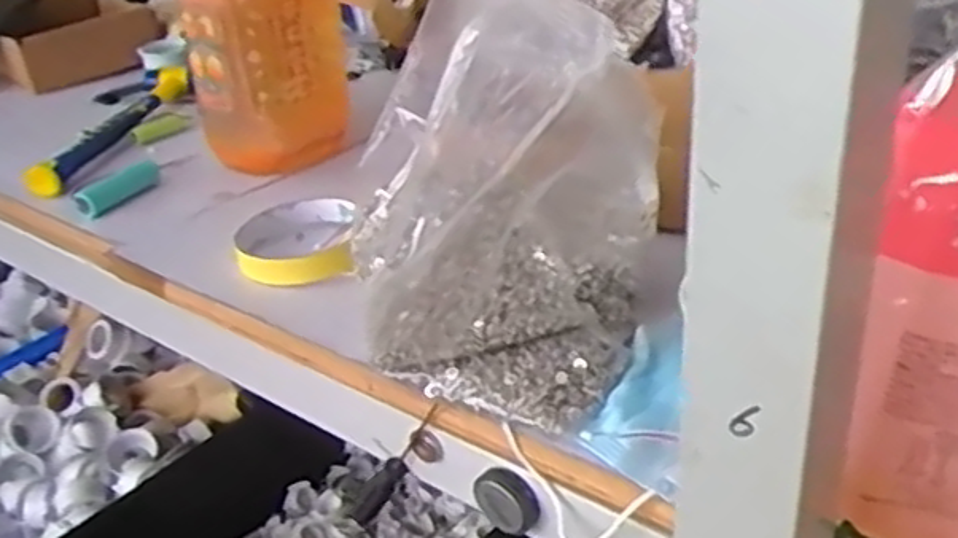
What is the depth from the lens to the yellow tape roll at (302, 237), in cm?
60.2
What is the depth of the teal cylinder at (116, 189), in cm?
70.3
